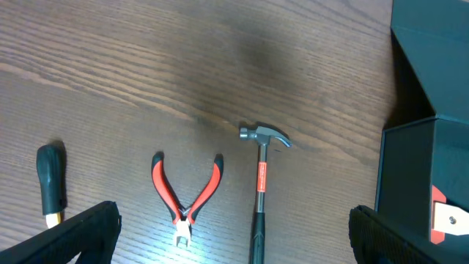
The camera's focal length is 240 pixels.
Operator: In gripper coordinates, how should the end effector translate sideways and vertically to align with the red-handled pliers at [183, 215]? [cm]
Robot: left: 6.1 centimeters / down: 13.6 centimeters
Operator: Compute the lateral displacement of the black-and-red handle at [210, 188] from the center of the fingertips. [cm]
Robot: left: 3.0 centimeters
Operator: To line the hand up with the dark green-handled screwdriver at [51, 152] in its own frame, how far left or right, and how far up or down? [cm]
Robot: left: 20.7 centimeters / down: 6.5 centimeters
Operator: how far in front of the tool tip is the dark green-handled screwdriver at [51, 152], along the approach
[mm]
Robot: approximately 156 millimeters
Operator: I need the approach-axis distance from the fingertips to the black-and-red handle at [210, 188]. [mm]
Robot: approximately 152 millimeters
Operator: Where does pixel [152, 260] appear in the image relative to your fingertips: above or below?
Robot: below
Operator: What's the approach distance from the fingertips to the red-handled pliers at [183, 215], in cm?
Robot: approximately 13.5 centimeters
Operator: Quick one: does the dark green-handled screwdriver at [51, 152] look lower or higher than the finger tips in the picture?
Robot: higher
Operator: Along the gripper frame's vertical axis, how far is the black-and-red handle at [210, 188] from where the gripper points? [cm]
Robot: down: 11.0 centimeters
